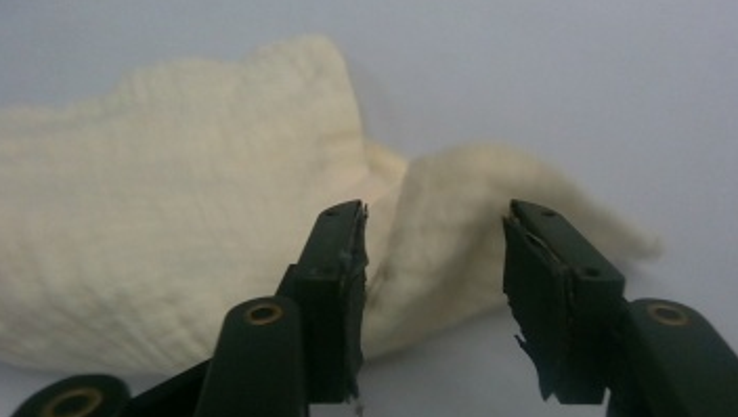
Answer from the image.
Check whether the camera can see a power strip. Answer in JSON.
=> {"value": false}
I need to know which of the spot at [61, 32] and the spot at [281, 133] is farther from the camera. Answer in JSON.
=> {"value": "spot at [61, 32]"}
